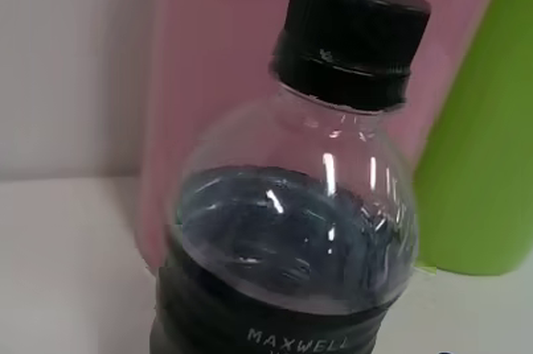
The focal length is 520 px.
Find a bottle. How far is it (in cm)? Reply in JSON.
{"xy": [285, 252], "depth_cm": 11.7}
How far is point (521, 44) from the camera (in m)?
0.269
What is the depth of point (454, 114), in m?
0.300
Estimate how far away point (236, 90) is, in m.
0.208
